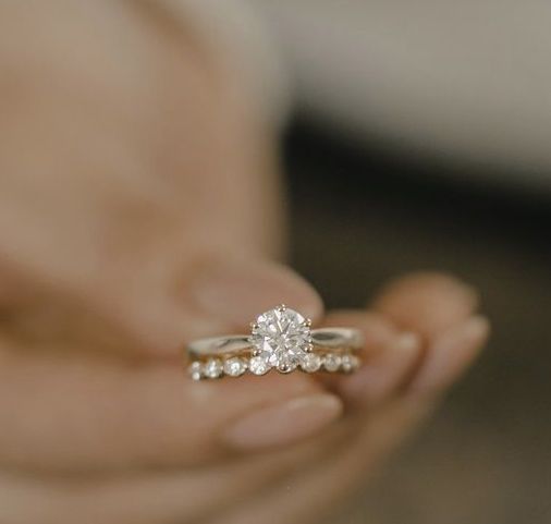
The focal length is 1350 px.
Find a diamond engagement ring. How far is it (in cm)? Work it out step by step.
Position in the image: (277, 349)
Opposite edges: (187, 355), (362, 340)
Size in the image = sqrt((362 - 187)**2 + (355 - 340)**2) = 176 px
Physical size ~ 1.9 cm
Depth = focal length * physical size / size in the image = 1350 * 1.9 / 176 = 14.6 cm
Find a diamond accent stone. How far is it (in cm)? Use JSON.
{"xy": [281, 338], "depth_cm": 14.7}
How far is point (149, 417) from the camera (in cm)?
16.1
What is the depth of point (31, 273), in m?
0.187
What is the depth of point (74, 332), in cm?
18.1
